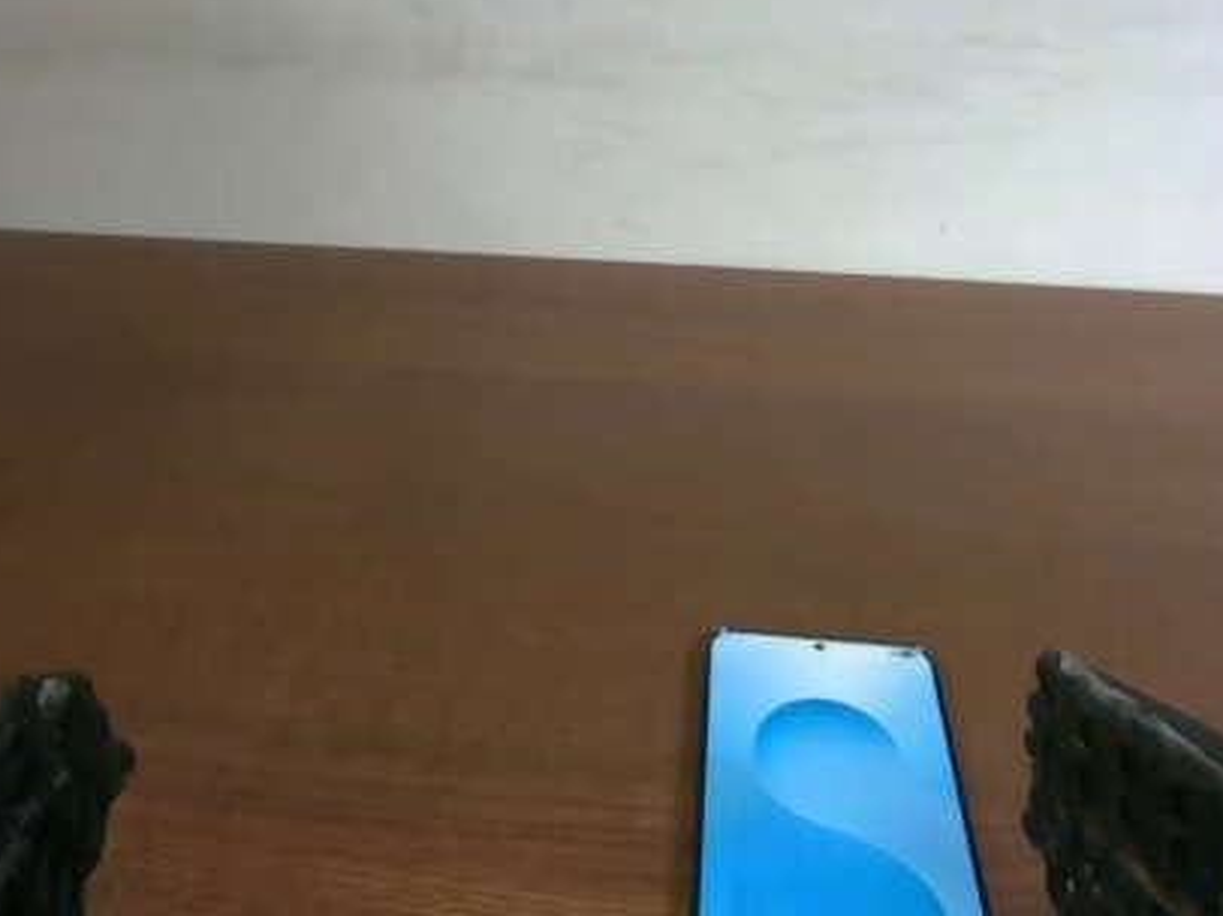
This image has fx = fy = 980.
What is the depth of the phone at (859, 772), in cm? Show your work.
True size ≈ 7.4 cm
Endpoints: (703, 772), (956, 772)
Apparent size = 956 - 703 = 253 px
Distance from the camera = focal length * true size / apparent size = 980 * 7.4 / 253 = 28.7 cm
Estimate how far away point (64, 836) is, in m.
0.087
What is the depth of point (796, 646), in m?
0.328
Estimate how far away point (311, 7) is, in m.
0.568
